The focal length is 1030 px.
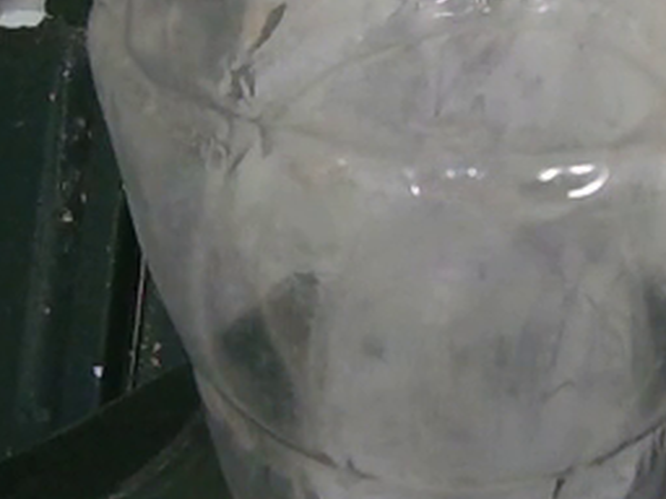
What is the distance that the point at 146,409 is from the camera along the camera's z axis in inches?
3.96

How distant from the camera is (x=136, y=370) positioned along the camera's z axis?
0.824ft

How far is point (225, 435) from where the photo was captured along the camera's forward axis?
0.096 m

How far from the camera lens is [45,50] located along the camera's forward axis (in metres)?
0.250

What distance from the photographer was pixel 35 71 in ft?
0.823
